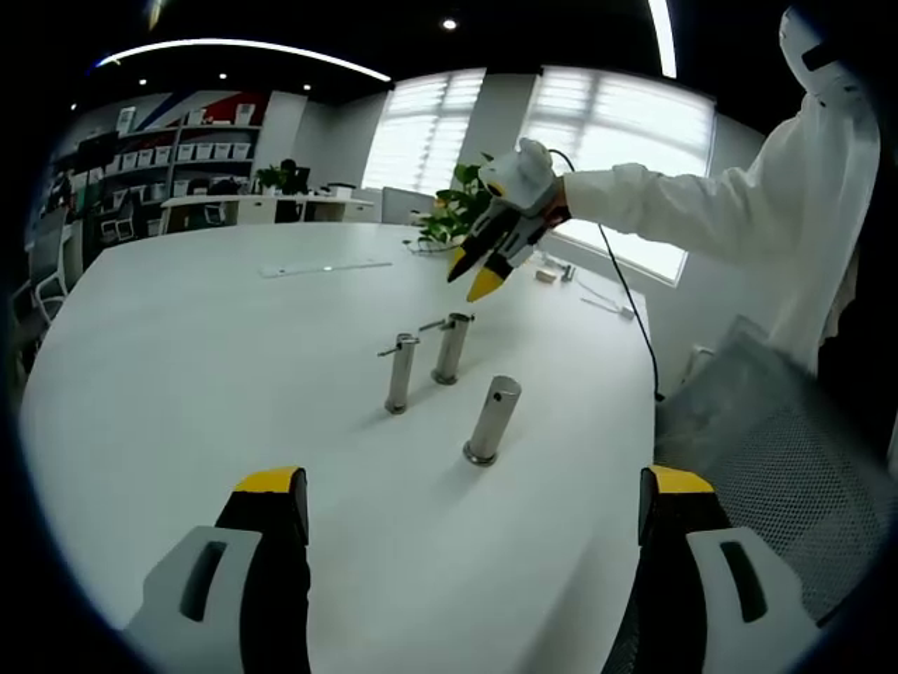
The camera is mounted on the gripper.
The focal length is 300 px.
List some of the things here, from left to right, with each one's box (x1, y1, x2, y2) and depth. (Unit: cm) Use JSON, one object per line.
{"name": "white desk", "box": [161, 194, 375, 233], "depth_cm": 193.4}
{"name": "green potted plant", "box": [255, 166, 286, 194], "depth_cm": 223.9}
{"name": "white window blind", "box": [363, 70, 485, 194], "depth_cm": 294.9}
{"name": "green potted plant", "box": [418, 164, 491, 251], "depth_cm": 87.5}

